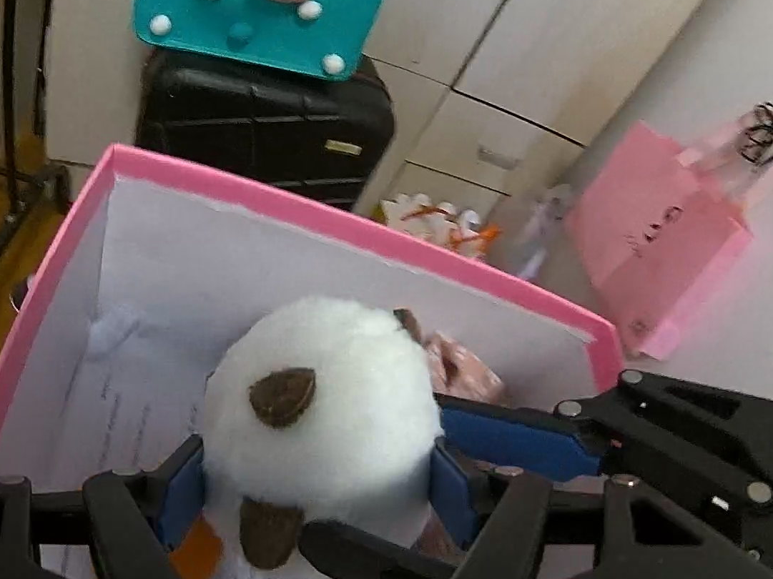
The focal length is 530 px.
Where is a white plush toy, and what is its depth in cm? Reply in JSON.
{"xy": [320, 411], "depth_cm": 12.4}
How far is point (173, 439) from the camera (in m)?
0.215
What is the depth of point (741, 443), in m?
0.107
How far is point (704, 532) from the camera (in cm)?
6.3
